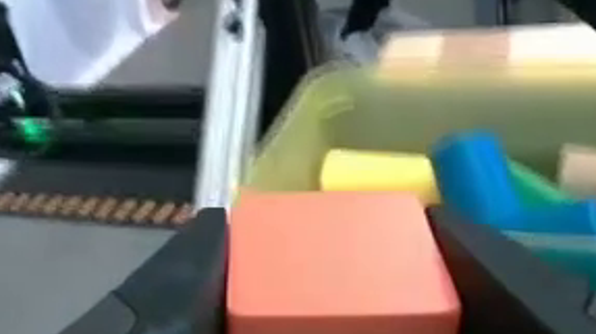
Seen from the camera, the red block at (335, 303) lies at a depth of 9 centimetres.
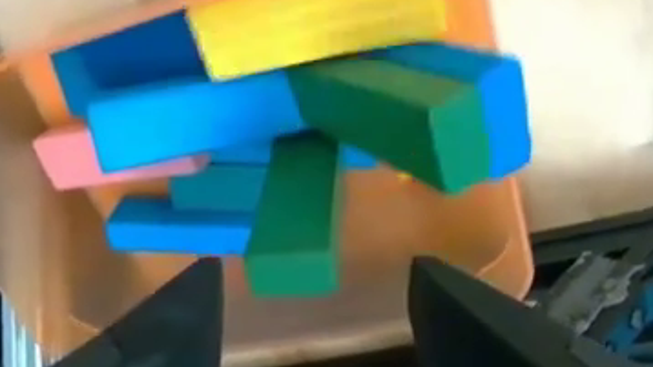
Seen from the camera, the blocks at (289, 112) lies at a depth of 19 centimetres.
